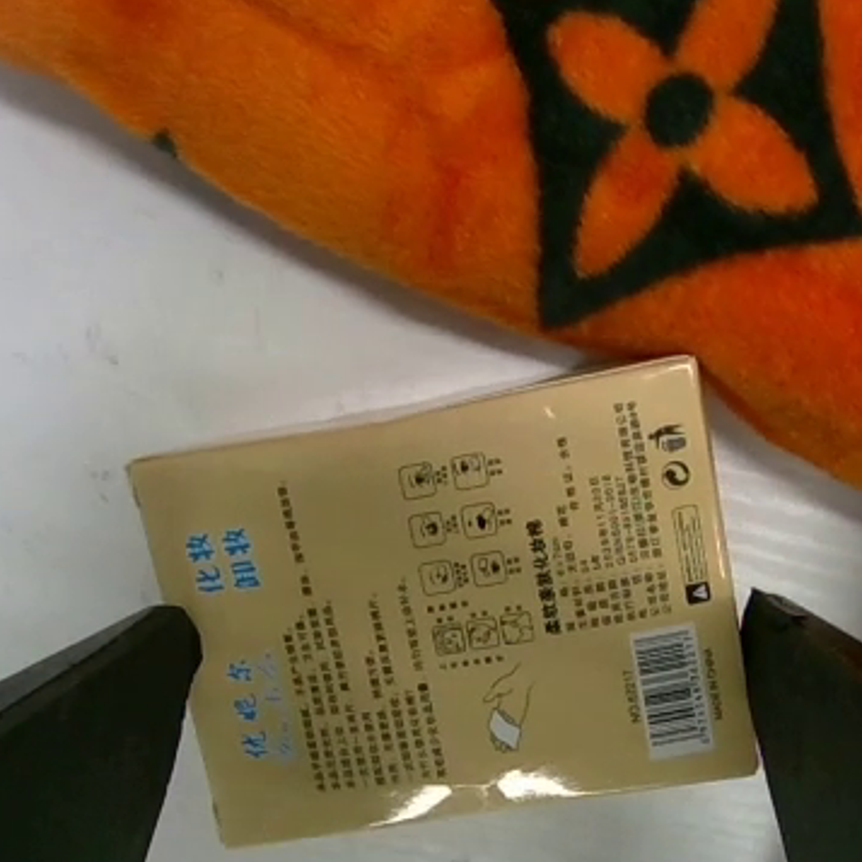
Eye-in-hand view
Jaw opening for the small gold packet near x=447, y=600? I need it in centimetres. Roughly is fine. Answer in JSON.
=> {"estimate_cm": 8}
